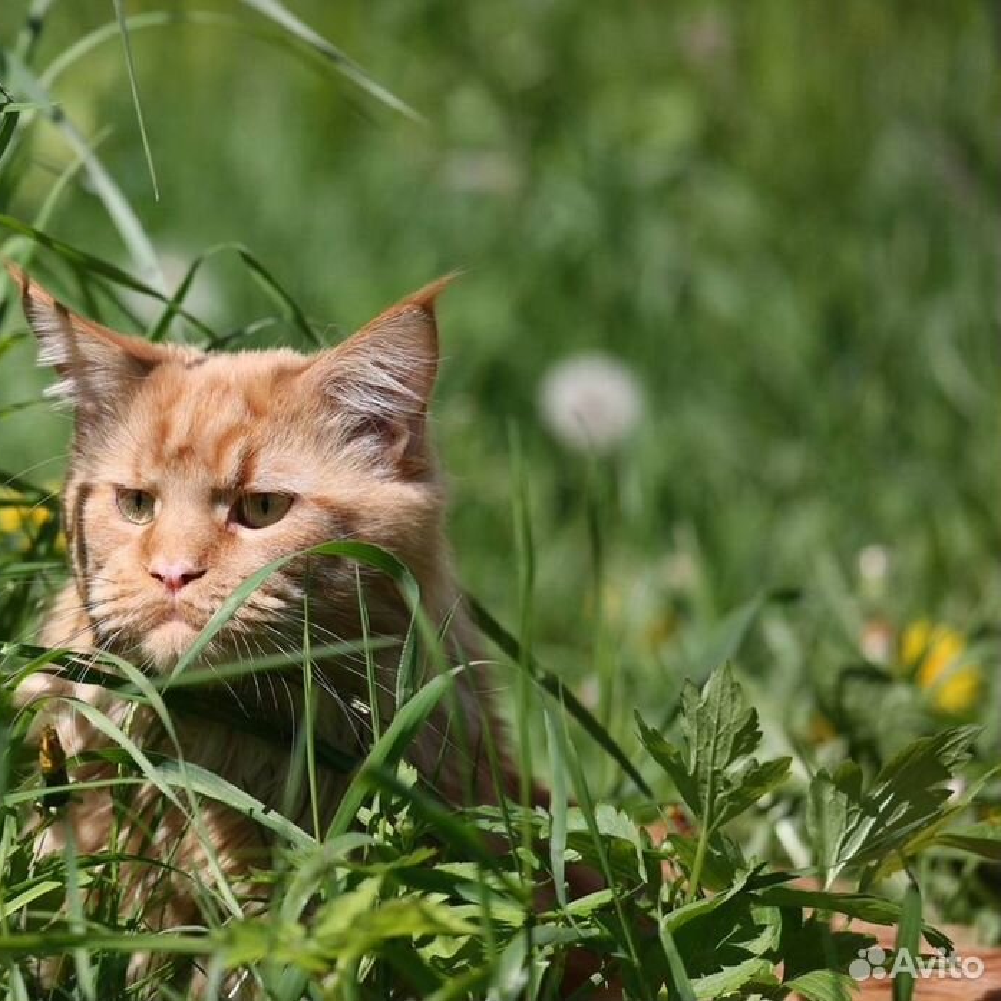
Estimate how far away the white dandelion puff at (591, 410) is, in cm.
482.2
